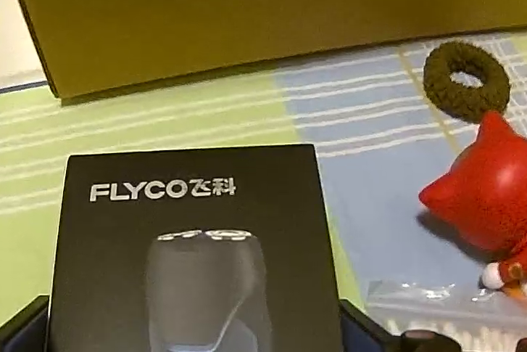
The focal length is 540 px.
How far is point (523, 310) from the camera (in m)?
0.179
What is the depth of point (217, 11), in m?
0.223
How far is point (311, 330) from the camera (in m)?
0.128
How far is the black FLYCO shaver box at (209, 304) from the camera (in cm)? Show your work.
Actual size ≈ 7.4 cm
Edge pixels: (51, 304), (338, 304)
Apparent size = 338 - 51 = 287 px
Depth = focal length · actual size / apparent size = 540 · 7.4 / 287 = 13.9 cm
